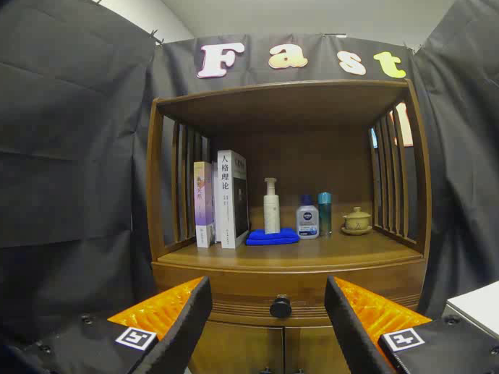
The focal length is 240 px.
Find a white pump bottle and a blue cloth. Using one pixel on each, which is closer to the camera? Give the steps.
White pump bottle: at (270, 200), depth ≈ 64.9 cm
Blue cloth: at (257, 239), depth ≈ 57.9 cm
Comparison: 57.9 < 64.9
Closer to the camera: blue cloth
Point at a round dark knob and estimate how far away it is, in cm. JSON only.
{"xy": [280, 309], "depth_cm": 34.1}
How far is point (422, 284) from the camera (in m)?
0.350
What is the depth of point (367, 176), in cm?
73.3
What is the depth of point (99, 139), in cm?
82.8
